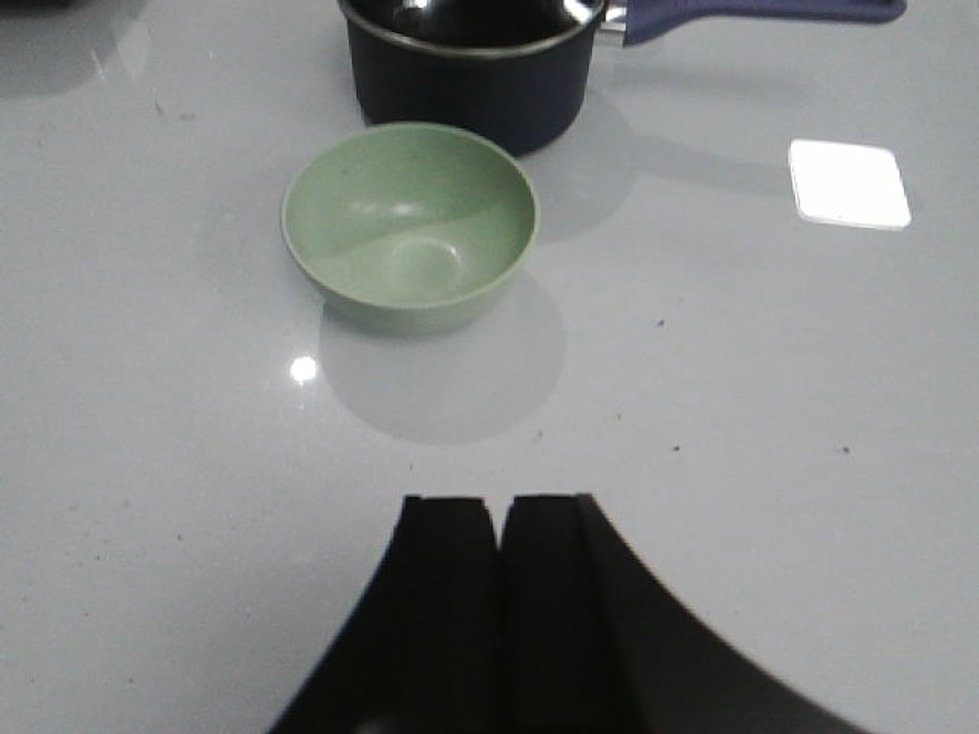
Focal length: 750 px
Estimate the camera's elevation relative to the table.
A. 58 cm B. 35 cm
B. 35 cm

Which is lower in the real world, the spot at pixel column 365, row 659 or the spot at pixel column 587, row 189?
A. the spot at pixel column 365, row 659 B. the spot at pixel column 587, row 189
B. the spot at pixel column 587, row 189

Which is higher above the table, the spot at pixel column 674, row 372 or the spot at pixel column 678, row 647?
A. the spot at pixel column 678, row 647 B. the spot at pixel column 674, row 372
A. the spot at pixel column 678, row 647

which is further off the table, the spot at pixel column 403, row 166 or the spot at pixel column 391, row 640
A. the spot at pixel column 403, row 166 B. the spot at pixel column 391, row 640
B. the spot at pixel column 391, row 640

